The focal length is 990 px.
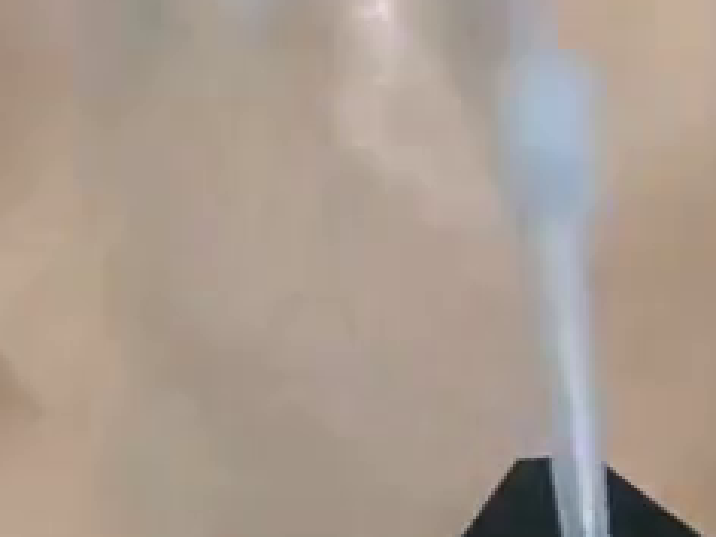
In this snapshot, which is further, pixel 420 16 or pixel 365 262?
pixel 420 16

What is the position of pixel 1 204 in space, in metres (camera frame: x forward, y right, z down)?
(0.268, -0.092, -0.016)

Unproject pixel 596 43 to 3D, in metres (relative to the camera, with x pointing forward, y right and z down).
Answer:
(0.340, 0.082, -0.077)

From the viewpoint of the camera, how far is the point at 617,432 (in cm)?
25.4

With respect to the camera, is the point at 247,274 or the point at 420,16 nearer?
the point at 247,274

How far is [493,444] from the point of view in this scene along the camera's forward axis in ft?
0.811

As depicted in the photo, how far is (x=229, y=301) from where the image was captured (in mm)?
261

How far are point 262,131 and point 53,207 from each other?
0.206 ft

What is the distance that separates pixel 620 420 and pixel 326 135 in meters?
0.119

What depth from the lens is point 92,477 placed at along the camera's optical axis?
9.03 inches

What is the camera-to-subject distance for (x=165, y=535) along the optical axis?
0.224m

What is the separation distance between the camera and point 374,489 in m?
0.236

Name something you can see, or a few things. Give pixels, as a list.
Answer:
- clear bag (580, 517)

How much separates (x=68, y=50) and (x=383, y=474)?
0.158 meters

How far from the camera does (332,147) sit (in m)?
0.296

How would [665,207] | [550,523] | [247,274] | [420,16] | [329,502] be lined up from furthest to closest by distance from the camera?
[420,16]
[665,207]
[247,274]
[329,502]
[550,523]

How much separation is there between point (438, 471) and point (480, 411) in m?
0.021

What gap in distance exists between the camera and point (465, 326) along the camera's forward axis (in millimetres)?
267
